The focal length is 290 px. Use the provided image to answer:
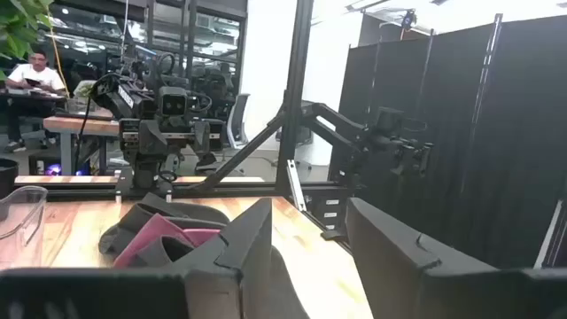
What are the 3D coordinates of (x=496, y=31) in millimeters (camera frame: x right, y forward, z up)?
(1273, 1710, 789)

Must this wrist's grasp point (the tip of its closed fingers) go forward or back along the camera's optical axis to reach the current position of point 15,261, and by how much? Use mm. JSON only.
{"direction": "forward", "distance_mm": 206}

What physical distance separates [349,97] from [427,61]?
94.4 centimetres

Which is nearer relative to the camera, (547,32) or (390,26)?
(547,32)

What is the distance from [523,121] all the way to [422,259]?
2021mm

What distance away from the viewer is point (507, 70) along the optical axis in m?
1.666

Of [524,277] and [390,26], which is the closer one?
[524,277]

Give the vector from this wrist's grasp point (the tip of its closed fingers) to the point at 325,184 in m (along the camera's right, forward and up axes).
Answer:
(0.117, 0.806, -0.052)

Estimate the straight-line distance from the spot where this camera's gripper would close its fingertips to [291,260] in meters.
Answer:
0.422

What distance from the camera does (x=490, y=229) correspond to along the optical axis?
68.47 inches

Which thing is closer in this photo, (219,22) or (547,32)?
(547,32)

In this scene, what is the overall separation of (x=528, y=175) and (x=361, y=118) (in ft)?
4.938

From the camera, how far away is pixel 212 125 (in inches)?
21.67

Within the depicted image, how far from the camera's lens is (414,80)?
2.260 metres

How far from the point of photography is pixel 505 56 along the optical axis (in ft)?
5.488

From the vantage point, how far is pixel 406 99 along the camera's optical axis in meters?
2.339

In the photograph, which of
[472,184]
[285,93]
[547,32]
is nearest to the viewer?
[285,93]

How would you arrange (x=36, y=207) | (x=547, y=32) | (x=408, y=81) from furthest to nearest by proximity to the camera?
(x=408, y=81)
(x=547, y=32)
(x=36, y=207)

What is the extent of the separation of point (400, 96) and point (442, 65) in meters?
0.412

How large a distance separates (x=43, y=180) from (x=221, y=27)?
4.328m

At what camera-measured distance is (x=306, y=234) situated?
613 millimetres

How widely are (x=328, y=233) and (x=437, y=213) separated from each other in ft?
5.943

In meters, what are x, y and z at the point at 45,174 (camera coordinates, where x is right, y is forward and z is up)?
(-1.752, 2.073, -0.086)

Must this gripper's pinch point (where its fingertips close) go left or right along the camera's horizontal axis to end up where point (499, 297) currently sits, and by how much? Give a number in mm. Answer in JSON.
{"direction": "right", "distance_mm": 21}

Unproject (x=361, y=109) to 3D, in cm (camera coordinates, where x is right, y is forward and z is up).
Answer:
(74.9, 284.5, 52.4)

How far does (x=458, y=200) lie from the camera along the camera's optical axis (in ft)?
6.330

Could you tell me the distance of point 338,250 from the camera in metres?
0.559
